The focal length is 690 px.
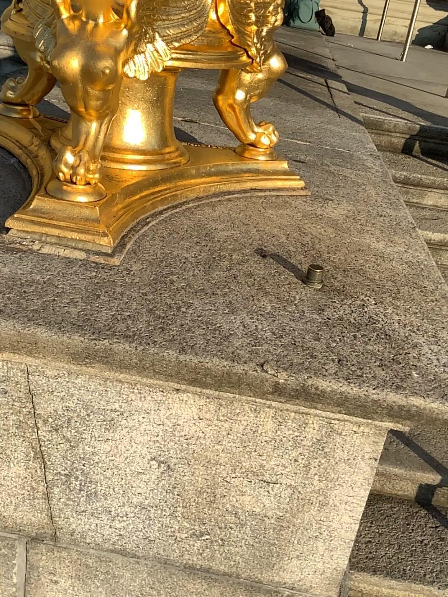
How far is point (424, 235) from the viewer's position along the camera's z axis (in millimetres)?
2703

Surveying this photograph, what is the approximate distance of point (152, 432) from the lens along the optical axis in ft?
3.91

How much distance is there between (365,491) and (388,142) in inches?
84.2

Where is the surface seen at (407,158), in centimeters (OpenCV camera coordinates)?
(82, -62, 307)

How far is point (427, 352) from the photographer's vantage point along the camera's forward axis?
42.6 inches

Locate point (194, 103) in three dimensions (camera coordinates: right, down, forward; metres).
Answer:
(-0.10, -0.69, 2.40)

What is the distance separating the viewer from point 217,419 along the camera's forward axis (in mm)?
1171

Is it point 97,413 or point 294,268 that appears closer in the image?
point 97,413

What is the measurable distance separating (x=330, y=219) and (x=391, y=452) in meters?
0.85

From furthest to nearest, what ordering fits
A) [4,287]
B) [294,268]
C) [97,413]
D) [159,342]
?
[294,268] > [97,413] > [4,287] > [159,342]

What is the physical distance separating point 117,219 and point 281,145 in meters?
1.02

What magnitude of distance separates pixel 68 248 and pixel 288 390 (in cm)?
48

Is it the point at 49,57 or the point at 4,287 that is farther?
the point at 49,57

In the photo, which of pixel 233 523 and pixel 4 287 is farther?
pixel 233 523

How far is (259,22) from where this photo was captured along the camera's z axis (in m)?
1.50

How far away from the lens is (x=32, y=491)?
127 centimetres

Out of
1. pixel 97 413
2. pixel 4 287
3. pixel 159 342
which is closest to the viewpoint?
pixel 159 342

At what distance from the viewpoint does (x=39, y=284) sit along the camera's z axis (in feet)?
3.57

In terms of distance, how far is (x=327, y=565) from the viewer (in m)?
1.28

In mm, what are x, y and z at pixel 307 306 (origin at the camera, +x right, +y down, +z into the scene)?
(140, 14, 1155)

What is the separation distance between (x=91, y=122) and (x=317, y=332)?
0.56 metres

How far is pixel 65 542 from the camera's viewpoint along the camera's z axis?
51.9 inches

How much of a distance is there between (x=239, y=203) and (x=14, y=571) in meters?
0.91
